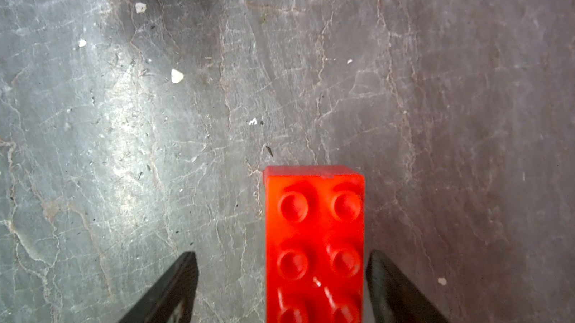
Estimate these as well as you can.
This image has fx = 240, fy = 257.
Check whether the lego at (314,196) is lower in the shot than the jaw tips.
No
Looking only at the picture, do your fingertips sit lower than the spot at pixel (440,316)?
No
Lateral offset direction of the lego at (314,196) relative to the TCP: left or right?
Right
